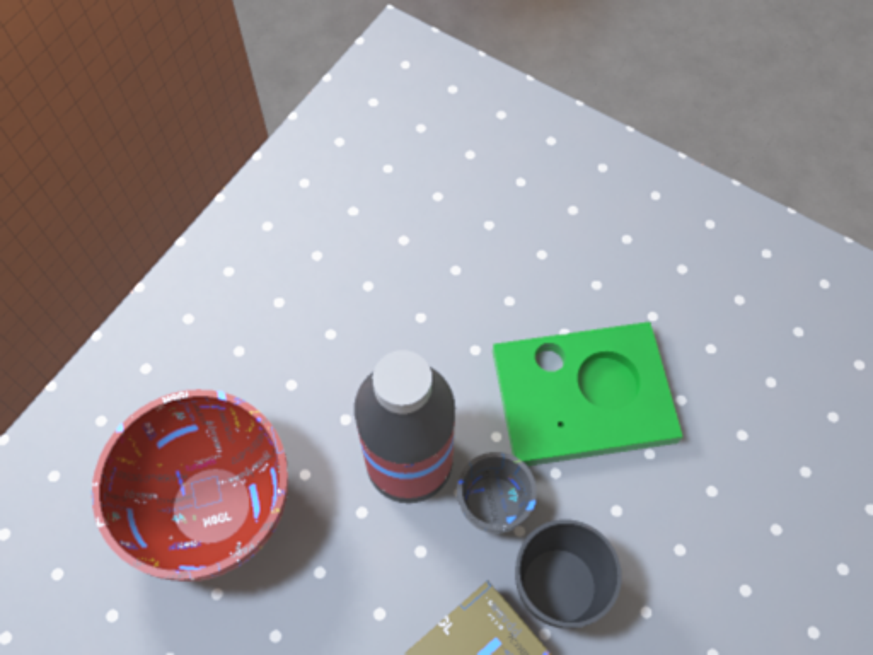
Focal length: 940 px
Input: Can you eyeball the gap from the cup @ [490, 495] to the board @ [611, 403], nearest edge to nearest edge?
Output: 6mm
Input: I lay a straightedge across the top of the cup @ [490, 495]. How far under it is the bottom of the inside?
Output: 30mm
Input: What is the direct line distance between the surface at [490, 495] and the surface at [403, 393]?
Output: 150mm
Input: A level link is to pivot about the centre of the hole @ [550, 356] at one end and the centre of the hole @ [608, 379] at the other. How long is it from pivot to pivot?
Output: 41mm
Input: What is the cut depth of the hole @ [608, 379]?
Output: 12mm
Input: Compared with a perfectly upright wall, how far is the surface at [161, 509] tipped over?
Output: 44 deg
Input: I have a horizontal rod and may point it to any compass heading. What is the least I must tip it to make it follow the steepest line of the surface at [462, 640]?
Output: 0 deg
